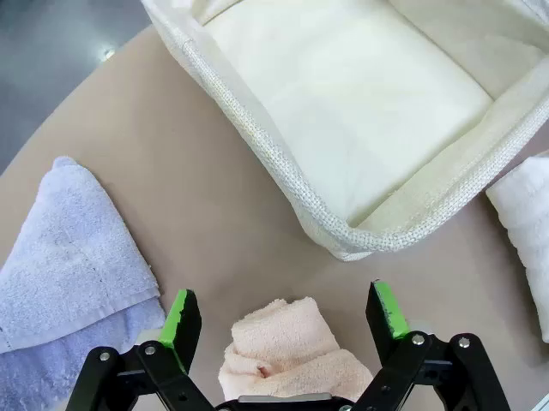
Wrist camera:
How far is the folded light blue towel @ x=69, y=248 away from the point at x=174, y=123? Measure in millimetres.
147 millimeters

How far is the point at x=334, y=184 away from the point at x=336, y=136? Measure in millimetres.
40 millimeters

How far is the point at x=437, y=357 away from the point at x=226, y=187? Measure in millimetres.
208 millimeters

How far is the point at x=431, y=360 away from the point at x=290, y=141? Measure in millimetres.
196 millimeters

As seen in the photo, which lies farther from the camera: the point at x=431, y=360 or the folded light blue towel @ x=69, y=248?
The folded light blue towel @ x=69, y=248

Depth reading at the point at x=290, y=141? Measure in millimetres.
247 millimeters

